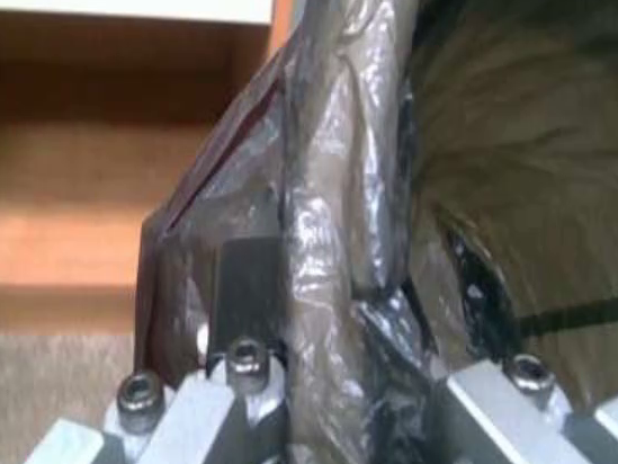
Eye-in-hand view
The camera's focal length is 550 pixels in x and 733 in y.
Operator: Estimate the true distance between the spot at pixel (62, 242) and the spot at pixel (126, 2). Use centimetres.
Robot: Estimated: 24.0 centimetres.
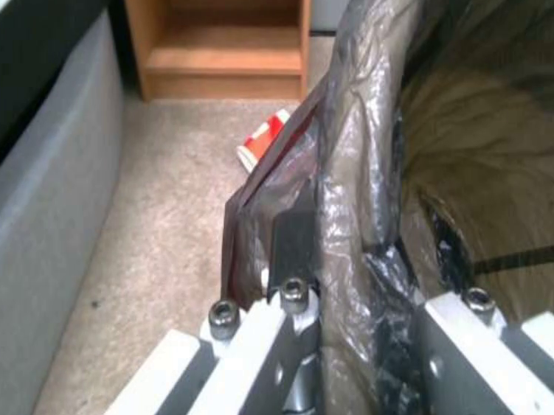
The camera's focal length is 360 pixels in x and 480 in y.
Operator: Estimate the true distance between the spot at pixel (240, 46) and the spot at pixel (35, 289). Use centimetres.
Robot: Estimated: 62.5 centimetres.
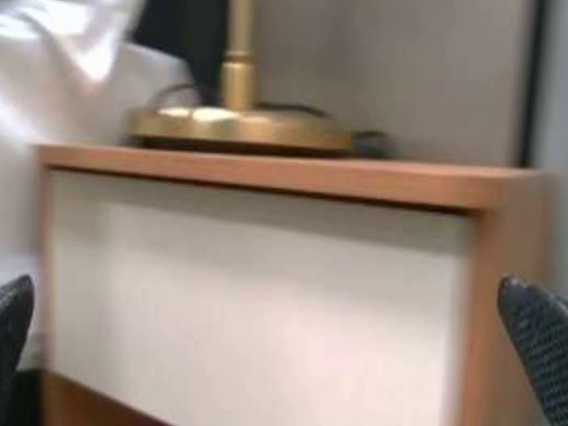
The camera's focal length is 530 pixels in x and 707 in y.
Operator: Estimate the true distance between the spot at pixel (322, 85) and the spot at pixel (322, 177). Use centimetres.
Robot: Estimated: 35.7 centimetres.
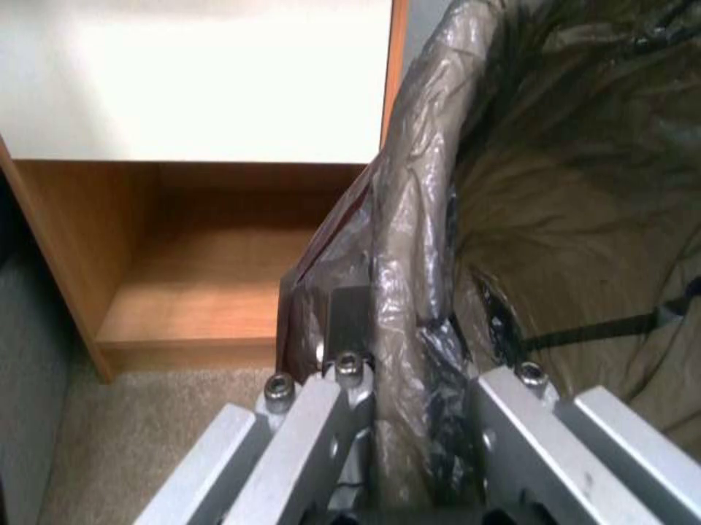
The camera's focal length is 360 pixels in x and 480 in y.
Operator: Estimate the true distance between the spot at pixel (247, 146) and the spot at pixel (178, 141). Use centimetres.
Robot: Estimated: 6.3 centimetres.
